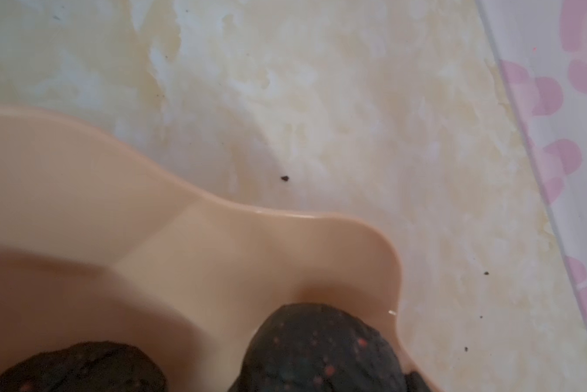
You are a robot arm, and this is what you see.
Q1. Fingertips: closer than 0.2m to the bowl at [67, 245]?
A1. Yep.

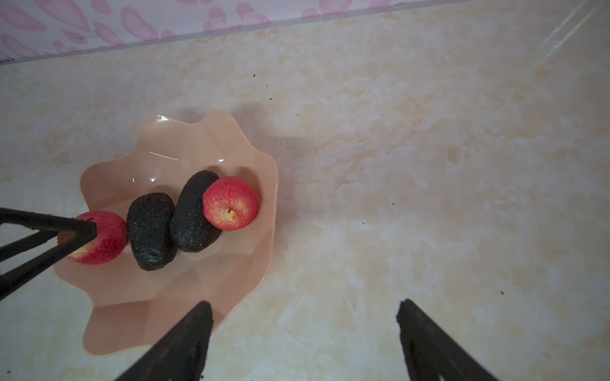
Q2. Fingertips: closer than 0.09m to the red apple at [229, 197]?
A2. Nope.

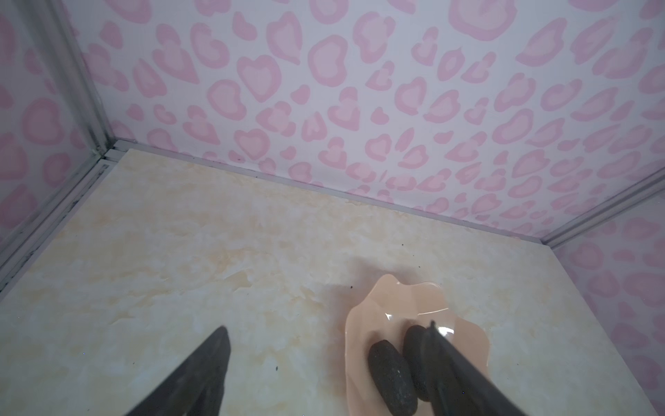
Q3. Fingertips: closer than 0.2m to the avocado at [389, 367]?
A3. Nope.

